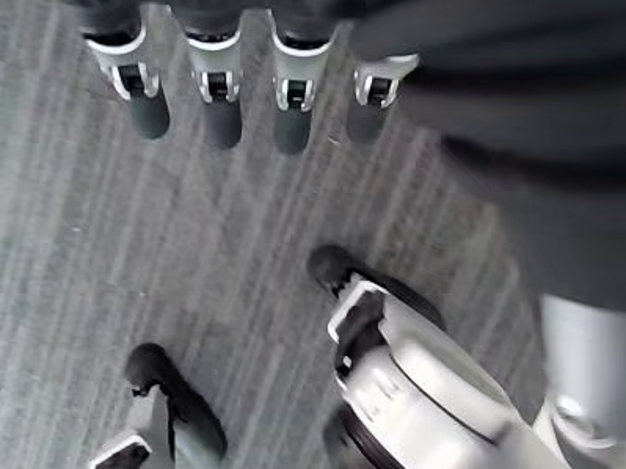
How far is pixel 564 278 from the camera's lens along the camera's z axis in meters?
0.100

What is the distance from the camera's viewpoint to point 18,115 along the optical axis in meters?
0.578

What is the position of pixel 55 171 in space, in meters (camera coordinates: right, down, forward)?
(-0.314, -0.076, 0.592)

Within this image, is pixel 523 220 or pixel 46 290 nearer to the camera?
pixel 523 220

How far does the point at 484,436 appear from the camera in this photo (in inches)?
9.57

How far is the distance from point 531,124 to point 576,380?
85 mm

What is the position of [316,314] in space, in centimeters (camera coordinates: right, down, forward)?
(0.3, 10.4, 62.9)

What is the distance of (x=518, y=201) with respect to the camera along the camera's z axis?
0.290 ft

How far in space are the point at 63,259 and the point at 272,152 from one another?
11.79 inches

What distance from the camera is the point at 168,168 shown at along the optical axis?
1.938 ft

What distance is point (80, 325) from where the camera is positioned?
0.636 m

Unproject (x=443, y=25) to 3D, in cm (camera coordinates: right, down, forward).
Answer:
(1.6, -2.5, 6.0)

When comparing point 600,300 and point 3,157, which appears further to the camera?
point 3,157

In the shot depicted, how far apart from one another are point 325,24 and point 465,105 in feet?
0.153

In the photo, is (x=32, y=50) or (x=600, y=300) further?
(x=32, y=50)

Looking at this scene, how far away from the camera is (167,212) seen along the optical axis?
1.975ft

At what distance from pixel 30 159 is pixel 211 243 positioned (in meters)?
0.238

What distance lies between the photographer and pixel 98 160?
58.8cm

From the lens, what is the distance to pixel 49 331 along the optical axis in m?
0.638

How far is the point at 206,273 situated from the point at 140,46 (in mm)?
525

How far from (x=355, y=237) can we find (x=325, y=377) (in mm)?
195
